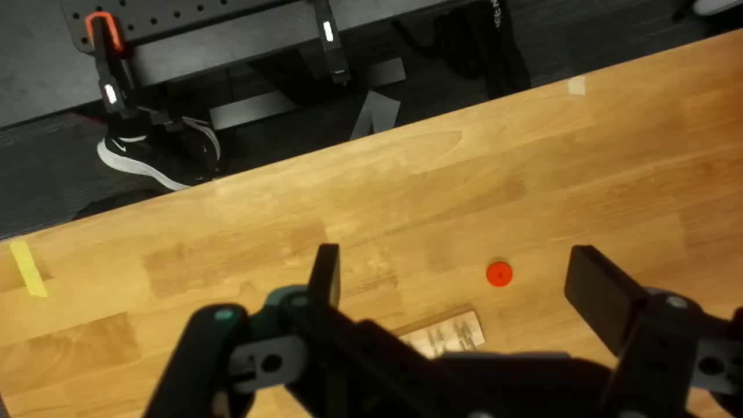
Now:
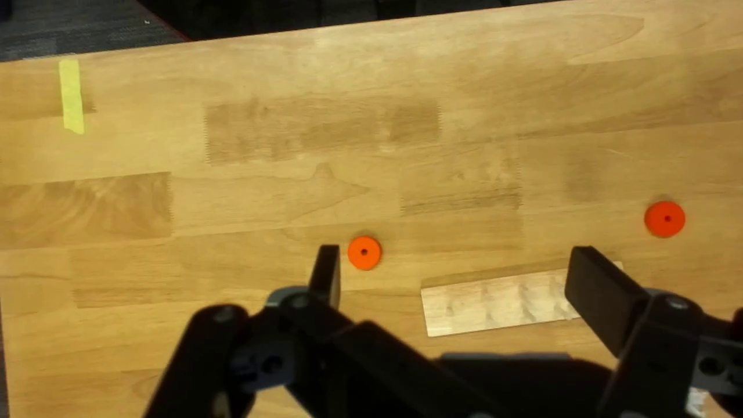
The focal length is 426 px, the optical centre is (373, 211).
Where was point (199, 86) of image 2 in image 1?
[132, 242]
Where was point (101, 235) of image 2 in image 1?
[86, 369]
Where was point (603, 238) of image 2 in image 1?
[461, 295]
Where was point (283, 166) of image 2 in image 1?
[215, 290]
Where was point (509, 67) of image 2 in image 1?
[369, 184]
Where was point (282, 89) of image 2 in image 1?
[199, 232]
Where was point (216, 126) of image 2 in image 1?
[154, 270]
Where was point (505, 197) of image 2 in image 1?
[386, 279]
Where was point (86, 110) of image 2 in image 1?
[44, 278]
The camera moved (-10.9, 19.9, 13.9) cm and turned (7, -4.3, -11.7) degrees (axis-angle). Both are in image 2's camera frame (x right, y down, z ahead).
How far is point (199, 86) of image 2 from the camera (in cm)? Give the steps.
Match in image 1: (132, 242)
Lens distortion: small
Without the rotation = (132, 242) rotated by (-7, 4.3, 11.7) degrees = (164, 247)
Shift in y = 247 - 86 = 161 px
Pixels from centre = 247 - 211 = 36 px
Depth = (focal length * move down - pixels from centre * move ahead) / shift = (426 * 19.9 - 36 * 13.9) / 161 = (8477.4 - 500.4) / 161 = 7977 / 161 = 49.5 cm
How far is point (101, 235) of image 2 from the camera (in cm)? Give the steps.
Match in image 1: (86, 369)
Lens distortion: small
Without the rotation = (86, 369) rotated by (-7, 4.3, 11.7) degrees = (88, 362)
Shift in y = 362 - 235 = 127 px
Pixels from centre = 362 - 211 = 151 px
Depth = (focal length * move down - pixels from centre * move ahead) / shift = (426 * 19.9 - 151 * 13.9) / 127 = (8477.4 - 2098.9) / 127 = 6378.5 / 127 = 50.2 cm
